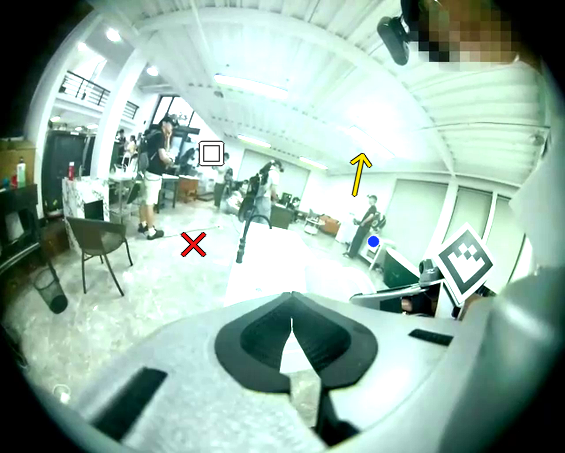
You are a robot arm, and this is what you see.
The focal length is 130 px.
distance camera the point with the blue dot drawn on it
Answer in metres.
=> 2.97 m
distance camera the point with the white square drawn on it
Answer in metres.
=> 4.93 m
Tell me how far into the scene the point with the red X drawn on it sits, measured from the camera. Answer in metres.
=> 1.73 m
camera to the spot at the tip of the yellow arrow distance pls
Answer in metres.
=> 3.31 m
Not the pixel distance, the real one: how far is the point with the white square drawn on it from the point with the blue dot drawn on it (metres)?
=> 6.75 m
